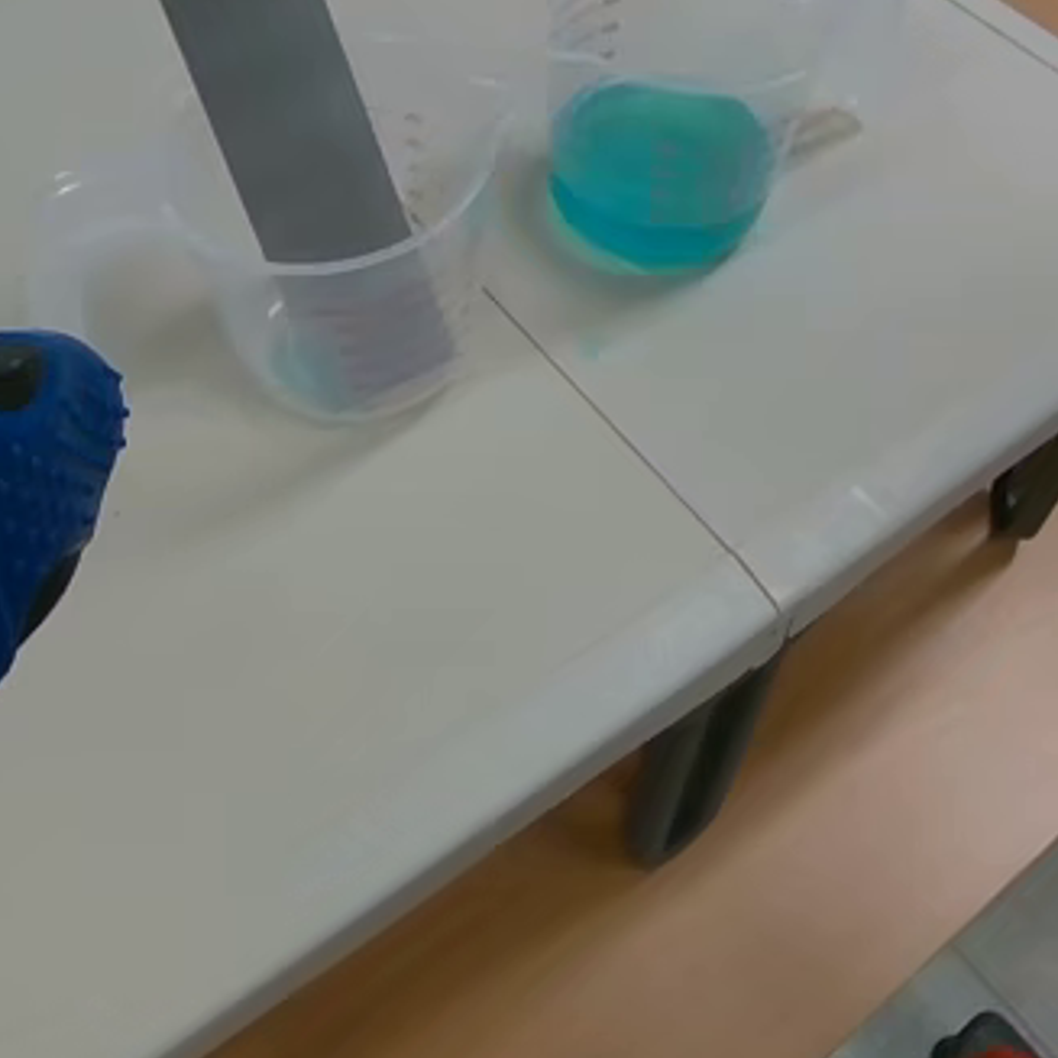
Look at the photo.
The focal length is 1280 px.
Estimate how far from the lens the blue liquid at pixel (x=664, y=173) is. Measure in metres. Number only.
0.410
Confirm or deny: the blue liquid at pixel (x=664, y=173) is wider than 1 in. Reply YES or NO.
YES.
